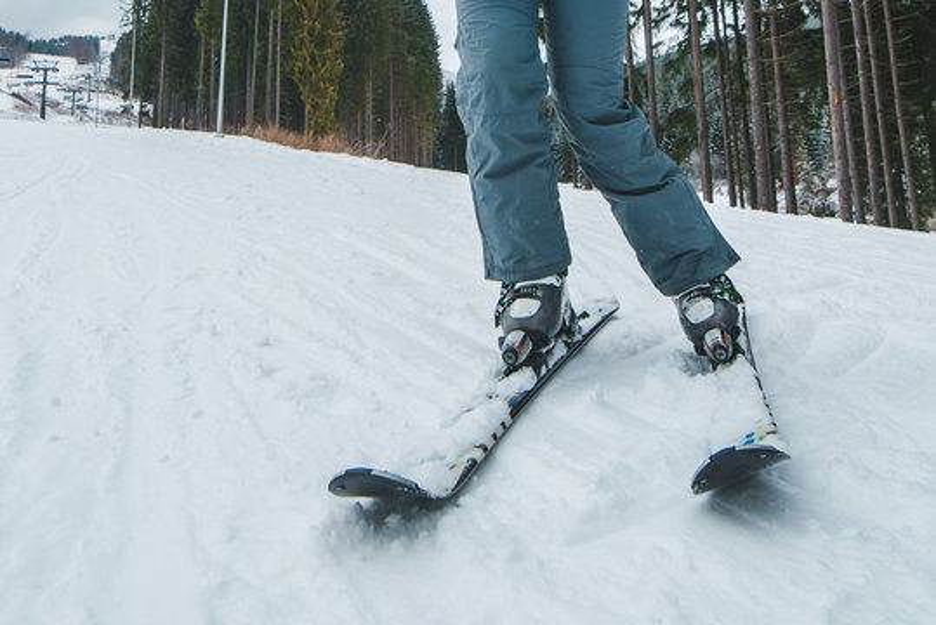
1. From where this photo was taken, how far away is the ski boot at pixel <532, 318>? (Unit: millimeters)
About 1848 mm.
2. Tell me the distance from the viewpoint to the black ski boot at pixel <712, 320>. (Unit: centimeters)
The depth is 180.0 cm.
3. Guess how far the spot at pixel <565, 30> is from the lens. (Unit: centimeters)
Depth: 193.2 cm.
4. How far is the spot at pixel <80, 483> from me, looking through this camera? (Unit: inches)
It's 56.7 in away.
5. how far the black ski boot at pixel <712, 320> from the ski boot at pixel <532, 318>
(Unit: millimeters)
Estimated: 483 mm.
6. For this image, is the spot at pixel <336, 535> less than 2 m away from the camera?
Yes
